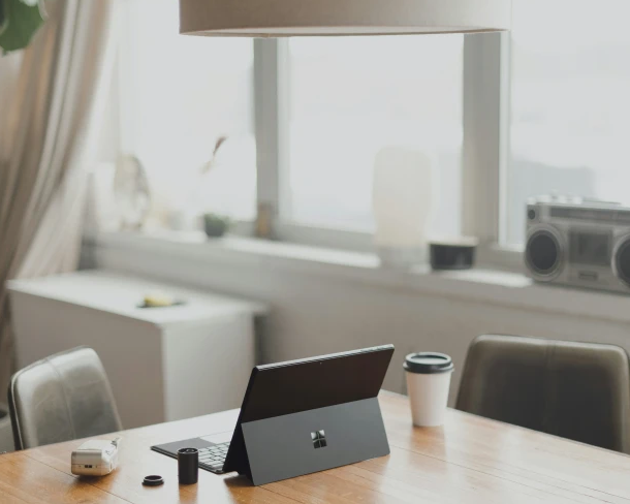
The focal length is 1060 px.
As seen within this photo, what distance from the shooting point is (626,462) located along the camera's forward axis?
198 cm

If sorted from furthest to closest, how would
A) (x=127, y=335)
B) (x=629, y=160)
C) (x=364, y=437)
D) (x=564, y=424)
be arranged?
(x=127, y=335)
(x=629, y=160)
(x=564, y=424)
(x=364, y=437)

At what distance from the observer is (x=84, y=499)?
5.84 ft

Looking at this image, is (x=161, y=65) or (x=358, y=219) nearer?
(x=358, y=219)

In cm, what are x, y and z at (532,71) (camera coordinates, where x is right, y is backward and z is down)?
(61, -300, -51)

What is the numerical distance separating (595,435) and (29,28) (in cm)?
200

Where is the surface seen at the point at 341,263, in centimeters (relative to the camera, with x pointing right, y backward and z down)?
(8, -328, 4)

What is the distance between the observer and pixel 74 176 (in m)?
4.09

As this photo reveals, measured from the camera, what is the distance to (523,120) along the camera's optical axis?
120 inches

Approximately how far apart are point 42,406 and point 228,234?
1.72 m

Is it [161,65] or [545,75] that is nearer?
[545,75]

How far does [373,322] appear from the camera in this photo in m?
3.25

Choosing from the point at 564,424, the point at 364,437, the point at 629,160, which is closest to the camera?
the point at 364,437

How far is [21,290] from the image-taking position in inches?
154

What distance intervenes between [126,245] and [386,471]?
2.45 meters

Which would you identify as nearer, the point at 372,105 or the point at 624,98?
the point at 624,98

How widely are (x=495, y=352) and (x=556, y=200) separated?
21.3 inches

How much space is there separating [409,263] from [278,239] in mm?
807

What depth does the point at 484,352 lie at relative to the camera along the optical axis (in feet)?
8.06

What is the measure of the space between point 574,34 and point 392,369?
1102mm

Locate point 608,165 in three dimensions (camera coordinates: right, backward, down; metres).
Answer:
(0.79, -2.85, -0.23)

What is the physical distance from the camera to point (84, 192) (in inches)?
165

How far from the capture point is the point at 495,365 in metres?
2.45
